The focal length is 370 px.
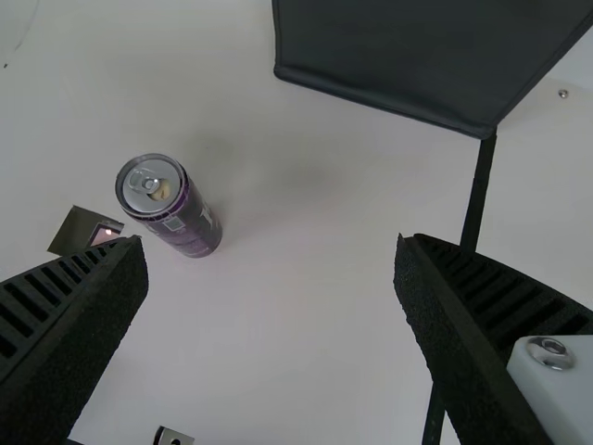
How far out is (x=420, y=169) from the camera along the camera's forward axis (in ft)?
1.499

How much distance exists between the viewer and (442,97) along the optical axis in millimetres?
440

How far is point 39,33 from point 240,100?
309 mm

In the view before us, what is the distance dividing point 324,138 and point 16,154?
1.283 feet

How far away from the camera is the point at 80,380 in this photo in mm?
78

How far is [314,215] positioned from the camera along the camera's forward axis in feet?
1.433

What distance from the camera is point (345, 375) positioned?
1.263 ft

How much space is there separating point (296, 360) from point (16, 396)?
0.350m

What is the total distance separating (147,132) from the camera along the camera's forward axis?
18.36 inches

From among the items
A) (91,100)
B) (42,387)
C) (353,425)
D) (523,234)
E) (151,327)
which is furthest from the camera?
(91,100)

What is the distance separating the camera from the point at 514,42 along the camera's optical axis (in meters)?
0.342

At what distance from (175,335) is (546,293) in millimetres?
382

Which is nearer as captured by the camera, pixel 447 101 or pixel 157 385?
pixel 157 385

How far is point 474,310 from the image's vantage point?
8.0cm

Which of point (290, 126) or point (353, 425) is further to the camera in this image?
point (290, 126)

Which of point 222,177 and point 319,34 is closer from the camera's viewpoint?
point 319,34

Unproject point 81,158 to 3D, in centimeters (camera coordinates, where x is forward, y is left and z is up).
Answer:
(45.4, 27.2, 7.9)

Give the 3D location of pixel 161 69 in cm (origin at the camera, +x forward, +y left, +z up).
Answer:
(49.5, 18.6, 20.9)

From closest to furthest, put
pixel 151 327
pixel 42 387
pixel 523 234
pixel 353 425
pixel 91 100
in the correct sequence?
pixel 42 387, pixel 353 425, pixel 151 327, pixel 523 234, pixel 91 100

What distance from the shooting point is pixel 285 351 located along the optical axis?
39.1 cm

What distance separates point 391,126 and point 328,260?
197mm

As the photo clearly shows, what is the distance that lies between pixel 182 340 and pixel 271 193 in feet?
0.637

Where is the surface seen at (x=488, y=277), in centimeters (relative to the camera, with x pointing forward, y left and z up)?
(8.7, -4.6, -1.3)
